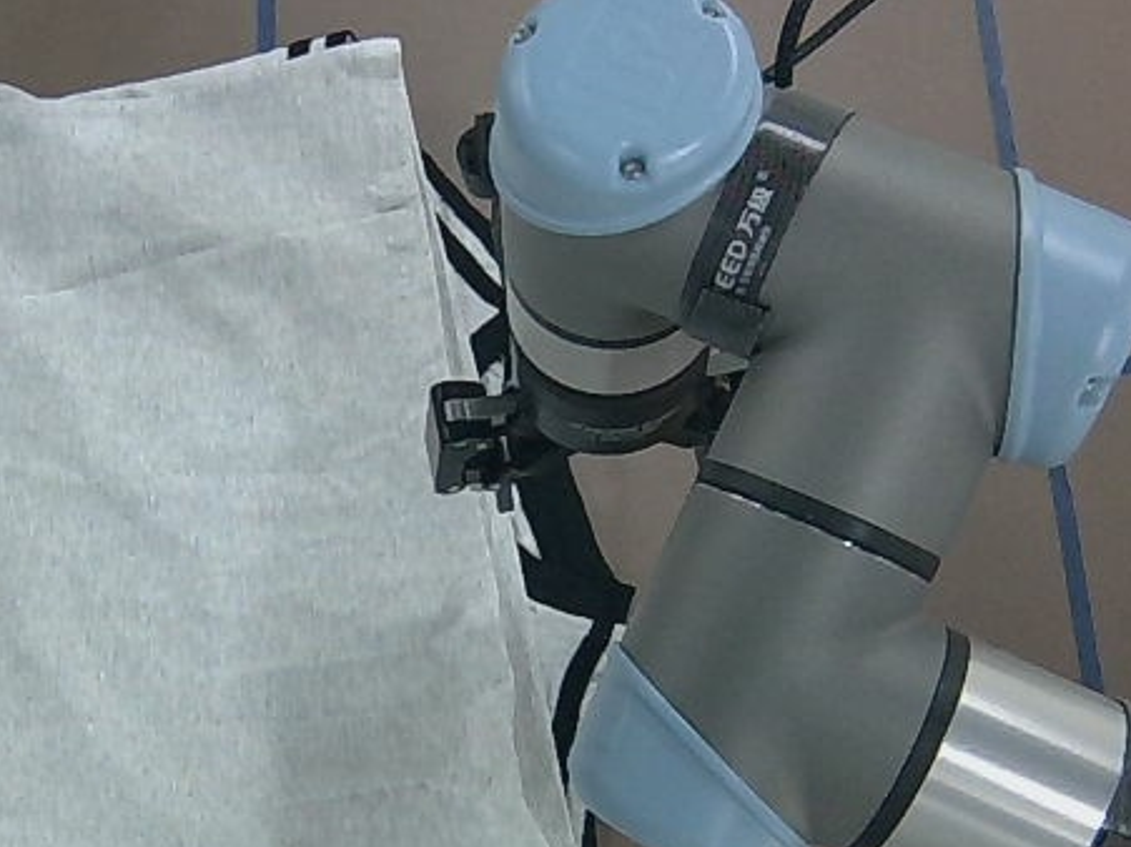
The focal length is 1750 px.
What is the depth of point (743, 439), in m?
0.512
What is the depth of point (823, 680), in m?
0.496
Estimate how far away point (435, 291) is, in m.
0.899
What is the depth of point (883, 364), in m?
0.490
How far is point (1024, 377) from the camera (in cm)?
48.5
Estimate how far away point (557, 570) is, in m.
0.853
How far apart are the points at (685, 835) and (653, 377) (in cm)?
18.5
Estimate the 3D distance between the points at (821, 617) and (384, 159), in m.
0.498
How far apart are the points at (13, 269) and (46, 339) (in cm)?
4.8
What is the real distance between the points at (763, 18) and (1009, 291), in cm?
55.1
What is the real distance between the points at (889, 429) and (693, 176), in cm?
9.0
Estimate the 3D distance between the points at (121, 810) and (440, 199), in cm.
36.5
